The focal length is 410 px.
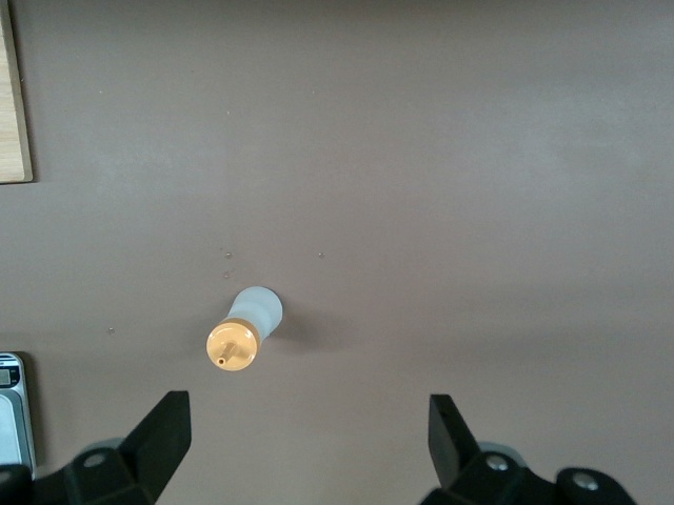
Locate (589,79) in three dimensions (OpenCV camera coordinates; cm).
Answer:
(34.1, -23.9, 55.1)

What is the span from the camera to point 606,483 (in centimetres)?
9.3

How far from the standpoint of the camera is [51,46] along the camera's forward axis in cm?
54.5

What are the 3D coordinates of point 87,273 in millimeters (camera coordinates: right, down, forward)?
(-360, 27, 579)

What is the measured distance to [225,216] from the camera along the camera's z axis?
570 millimetres

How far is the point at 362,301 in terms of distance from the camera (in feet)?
1.915

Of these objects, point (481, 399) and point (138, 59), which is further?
point (481, 399)

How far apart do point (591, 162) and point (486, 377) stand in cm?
33.9

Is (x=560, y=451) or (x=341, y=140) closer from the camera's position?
(x=341, y=140)

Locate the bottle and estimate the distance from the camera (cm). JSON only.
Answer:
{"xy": [244, 331], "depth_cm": 42.4}

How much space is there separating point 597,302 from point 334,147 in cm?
43.8

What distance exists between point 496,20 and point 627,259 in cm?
38.1

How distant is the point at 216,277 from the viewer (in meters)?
0.579

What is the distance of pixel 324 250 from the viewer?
576mm

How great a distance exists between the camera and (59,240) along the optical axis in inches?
22.59

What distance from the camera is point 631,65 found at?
21.62 inches

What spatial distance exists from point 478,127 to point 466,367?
342 mm
